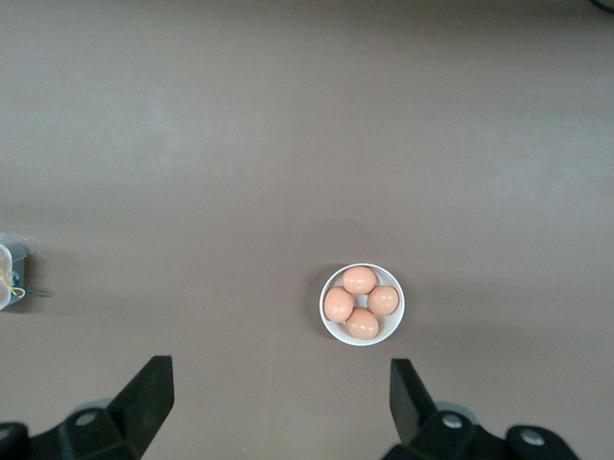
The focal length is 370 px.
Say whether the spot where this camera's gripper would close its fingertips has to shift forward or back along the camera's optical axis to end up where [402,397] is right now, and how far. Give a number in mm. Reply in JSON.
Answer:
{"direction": "back", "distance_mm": 37}

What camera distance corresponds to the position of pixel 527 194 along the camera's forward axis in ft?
1.80

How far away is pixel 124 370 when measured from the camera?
1.898 ft

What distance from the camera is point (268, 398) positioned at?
1.909ft

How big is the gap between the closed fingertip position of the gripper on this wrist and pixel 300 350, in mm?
428

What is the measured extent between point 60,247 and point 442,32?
2.129ft

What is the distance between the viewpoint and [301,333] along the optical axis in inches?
22.49

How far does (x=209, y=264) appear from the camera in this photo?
22.10 inches

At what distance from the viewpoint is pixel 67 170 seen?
548 millimetres

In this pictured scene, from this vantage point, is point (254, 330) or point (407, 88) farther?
point (254, 330)

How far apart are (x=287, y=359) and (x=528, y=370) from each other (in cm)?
37.6

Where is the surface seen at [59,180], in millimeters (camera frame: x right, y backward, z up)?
(-374, -550, 76)

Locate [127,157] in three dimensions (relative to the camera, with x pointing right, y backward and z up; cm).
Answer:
(-26.9, -54.6, 11.0)

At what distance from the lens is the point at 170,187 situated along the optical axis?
0.55m

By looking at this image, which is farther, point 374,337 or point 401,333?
point 401,333

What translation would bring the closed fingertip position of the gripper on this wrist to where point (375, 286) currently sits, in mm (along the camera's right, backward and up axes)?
(105, -367, -18)

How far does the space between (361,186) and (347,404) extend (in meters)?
0.34

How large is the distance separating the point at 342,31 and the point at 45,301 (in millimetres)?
604

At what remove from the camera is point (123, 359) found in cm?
57.7

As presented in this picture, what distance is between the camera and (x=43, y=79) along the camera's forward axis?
53.5 cm

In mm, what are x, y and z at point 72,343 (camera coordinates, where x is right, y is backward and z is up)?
(-370, -575, -175)

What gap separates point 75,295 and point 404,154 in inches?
21.40

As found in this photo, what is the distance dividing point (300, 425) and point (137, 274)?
347mm

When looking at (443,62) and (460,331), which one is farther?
(460,331)

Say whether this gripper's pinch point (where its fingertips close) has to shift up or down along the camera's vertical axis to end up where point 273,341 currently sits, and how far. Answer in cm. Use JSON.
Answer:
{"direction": "down", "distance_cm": 11.0}
